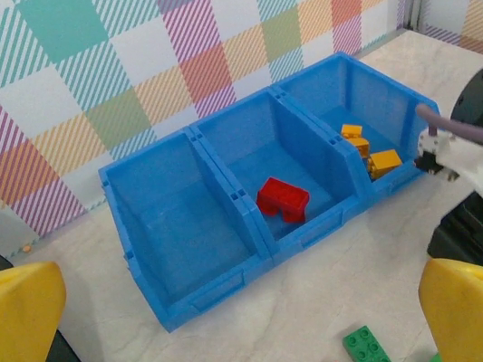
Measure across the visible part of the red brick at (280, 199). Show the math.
Actual size ~ 7.0 cm
Edges: (257, 191), (304, 208)
Size in the image = sqrt((304 - 257)**2 + (208 - 191)**2) = 50 px
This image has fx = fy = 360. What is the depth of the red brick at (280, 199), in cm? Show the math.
Depth = focal length * actual size / size in the image = 360 * 7.0 / 50 = 50.4 cm
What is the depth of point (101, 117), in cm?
57.9
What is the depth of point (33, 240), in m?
0.617
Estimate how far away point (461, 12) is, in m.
0.792
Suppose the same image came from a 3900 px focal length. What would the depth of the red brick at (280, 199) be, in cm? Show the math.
Depth = focal length * actual size / size in the image = 3900 * 7.0 / 50 = 546.0 cm
